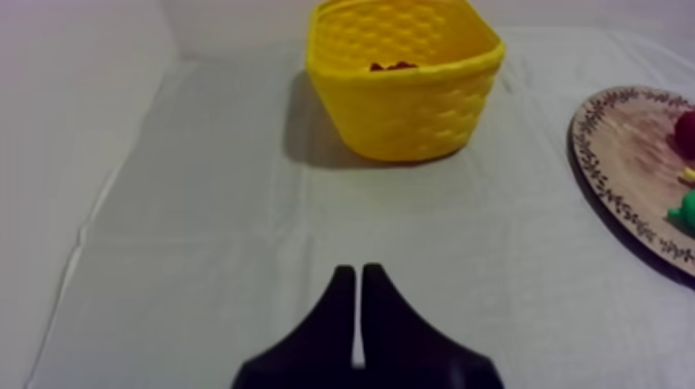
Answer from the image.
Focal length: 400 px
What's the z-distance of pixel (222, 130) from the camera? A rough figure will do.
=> That's 0.50 m.
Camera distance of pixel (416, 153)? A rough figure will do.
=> The depth is 0.39 m.
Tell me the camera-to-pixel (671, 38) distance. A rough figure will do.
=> 0.56 m or so.
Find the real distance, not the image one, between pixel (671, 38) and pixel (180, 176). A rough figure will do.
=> The distance is about 0.91 m.
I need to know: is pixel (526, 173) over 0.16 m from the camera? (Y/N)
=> Y
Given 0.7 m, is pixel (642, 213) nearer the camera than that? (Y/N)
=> Y
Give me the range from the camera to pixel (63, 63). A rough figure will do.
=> Pixel (63, 63) sits about 0.38 m away.
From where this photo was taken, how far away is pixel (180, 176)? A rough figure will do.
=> Close to 0.45 m.
